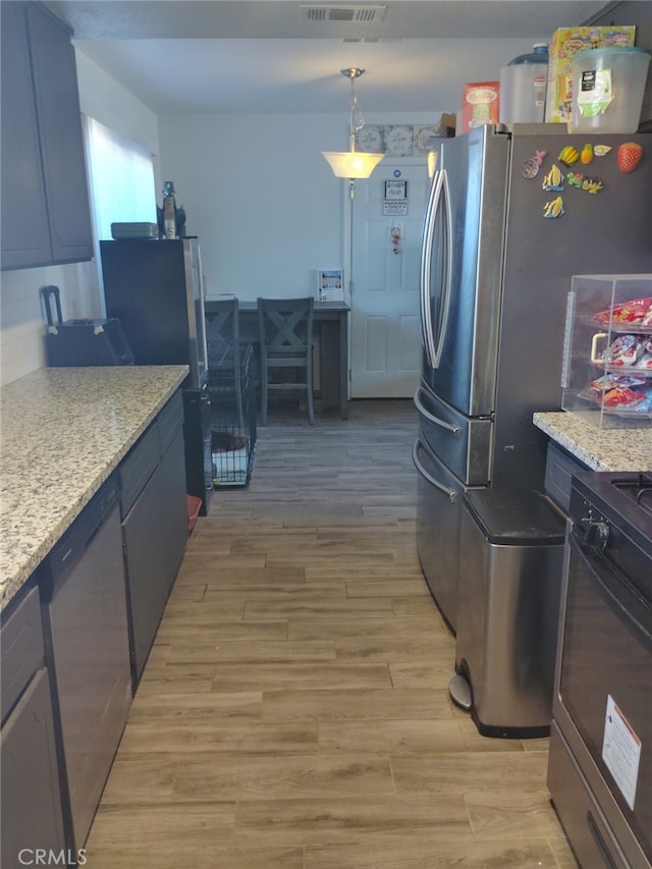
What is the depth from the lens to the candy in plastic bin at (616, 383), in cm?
196.1
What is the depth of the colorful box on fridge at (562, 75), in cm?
215.6
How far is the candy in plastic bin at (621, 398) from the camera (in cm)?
193.6
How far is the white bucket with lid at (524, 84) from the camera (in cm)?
225.6
